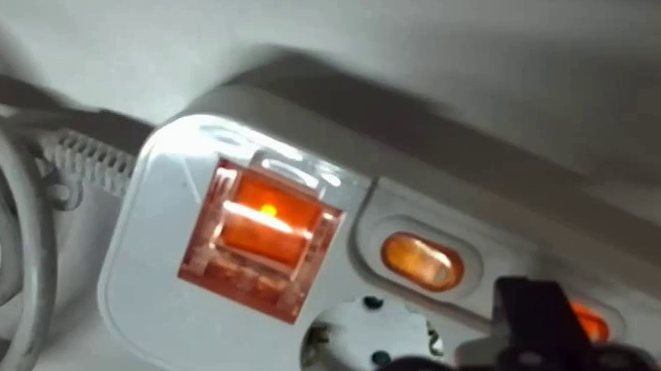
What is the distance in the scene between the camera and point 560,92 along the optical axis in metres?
0.205

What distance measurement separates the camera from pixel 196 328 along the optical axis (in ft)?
0.649

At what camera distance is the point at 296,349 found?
0.196 metres

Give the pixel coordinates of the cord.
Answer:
(38, 278)

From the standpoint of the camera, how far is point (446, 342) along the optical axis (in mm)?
197

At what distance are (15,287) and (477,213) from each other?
0.145 m

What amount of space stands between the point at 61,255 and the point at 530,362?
0.550 ft

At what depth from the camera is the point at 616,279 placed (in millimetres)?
184

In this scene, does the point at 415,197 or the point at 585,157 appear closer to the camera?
the point at 415,197

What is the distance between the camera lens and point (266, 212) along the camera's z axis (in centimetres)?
18.7

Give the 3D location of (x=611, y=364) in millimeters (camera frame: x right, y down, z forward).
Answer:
(48, 31, 121)

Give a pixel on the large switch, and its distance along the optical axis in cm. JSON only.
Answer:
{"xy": [262, 238], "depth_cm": 18.9}

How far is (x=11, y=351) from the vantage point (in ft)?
0.706

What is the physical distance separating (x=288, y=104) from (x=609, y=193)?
0.096m

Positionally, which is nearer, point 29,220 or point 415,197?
point 415,197

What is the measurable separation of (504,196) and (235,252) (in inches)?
3.17

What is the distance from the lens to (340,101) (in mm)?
215

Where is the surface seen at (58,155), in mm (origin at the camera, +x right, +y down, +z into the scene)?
(-74, -8, 211)
